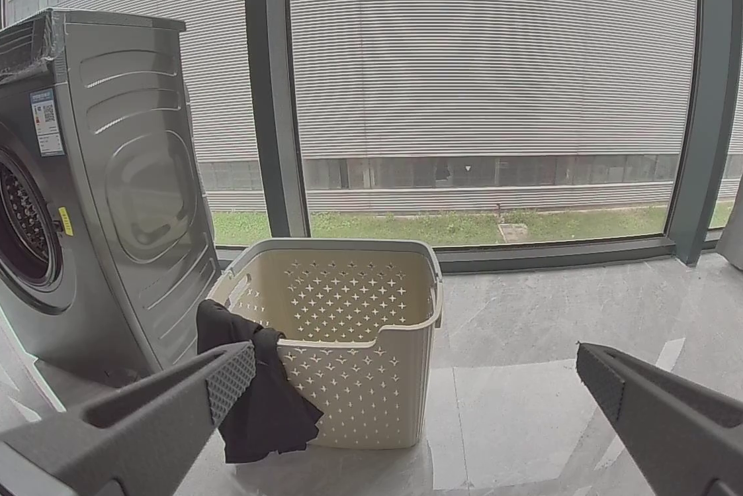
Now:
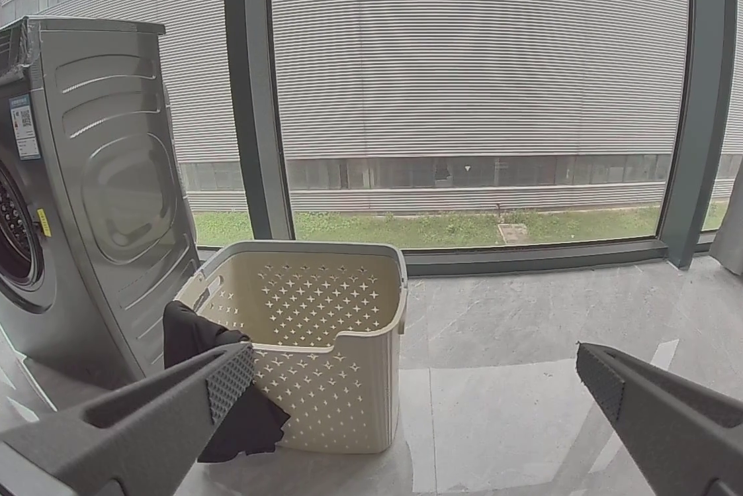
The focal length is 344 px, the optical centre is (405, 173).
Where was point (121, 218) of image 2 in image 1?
[142, 217]
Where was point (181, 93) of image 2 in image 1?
[188, 92]
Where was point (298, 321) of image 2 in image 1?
[324, 318]
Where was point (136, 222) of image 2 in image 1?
[156, 221]
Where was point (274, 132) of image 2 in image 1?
[291, 131]
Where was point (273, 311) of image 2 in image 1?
[298, 309]
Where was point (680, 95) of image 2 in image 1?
[688, 95]
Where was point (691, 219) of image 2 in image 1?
[698, 217]
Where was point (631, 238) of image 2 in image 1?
[635, 236]
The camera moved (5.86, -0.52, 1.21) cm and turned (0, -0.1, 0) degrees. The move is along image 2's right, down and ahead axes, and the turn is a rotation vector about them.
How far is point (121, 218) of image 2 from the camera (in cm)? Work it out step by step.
Match in image 1: (142, 217)
Lens distortion: too large to triangulate
Depth: about 59.8 cm
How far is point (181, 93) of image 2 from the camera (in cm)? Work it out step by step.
Match in image 1: (188, 92)
Lens distortion: too large to triangulate
Depth: about 100.1 cm
